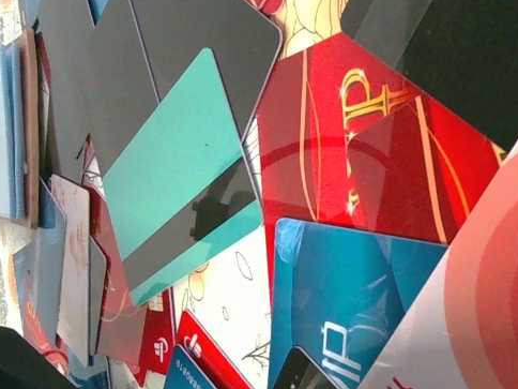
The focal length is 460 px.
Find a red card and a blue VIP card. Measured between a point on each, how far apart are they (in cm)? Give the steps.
Red card: pixel (334, 91), depth: about 9.8 cm
Blue VIP card: pixel (349, 273), depth: about 9.8 cm
Difference in the image plane: about 3.9 cm
Depth difference = 9.8 - 9.8 = 0.0 cm
Total distance = sqrt(difference in the image plane^2 + depth difference^2) = sqrt(3.9^2 + 0.0^2) = 3.9 cm
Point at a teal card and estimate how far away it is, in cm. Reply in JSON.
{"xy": [176, 182], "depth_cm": 14.6}
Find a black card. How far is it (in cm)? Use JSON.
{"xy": [482, 49], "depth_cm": 7.4}
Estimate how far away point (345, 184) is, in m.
0.098
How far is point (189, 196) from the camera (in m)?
0.141
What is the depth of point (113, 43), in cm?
17.0
